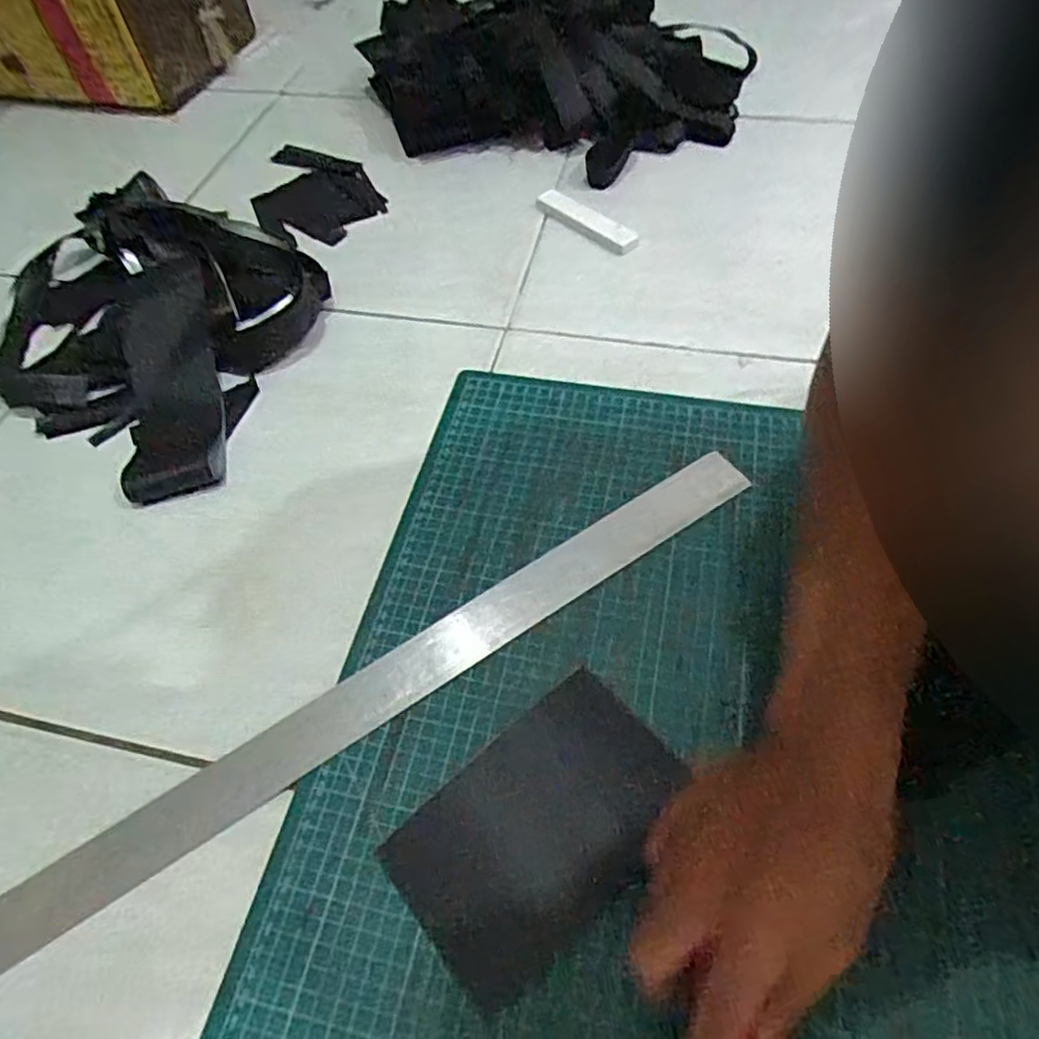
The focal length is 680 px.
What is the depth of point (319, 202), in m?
0.707
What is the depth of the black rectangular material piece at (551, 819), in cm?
37.4
